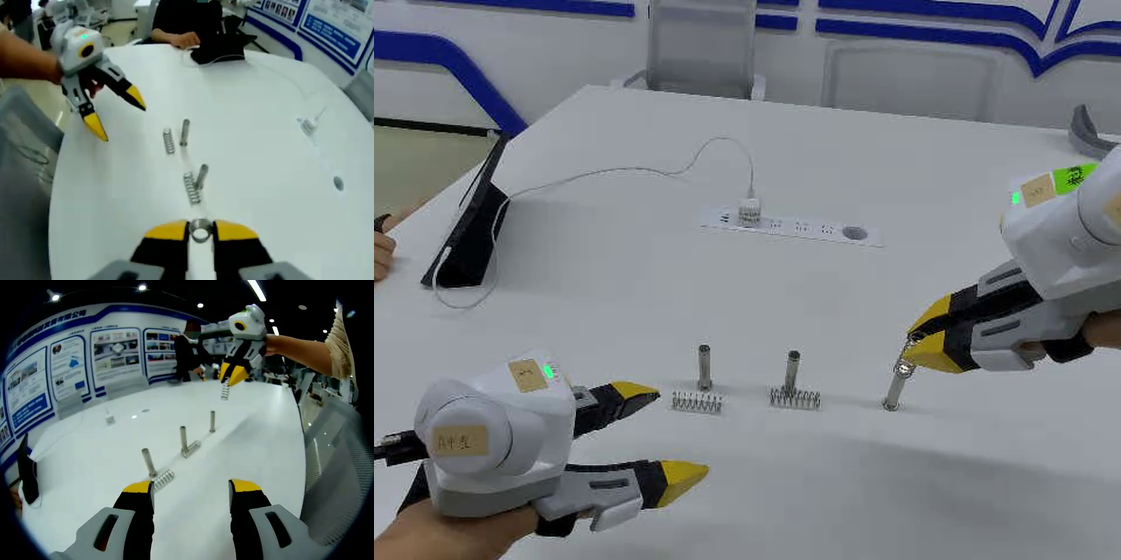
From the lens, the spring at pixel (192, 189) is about 27.9 centimeters away.
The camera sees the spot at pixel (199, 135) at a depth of 35.5 centimeters.
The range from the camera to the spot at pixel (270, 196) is 28.1 centimeters.
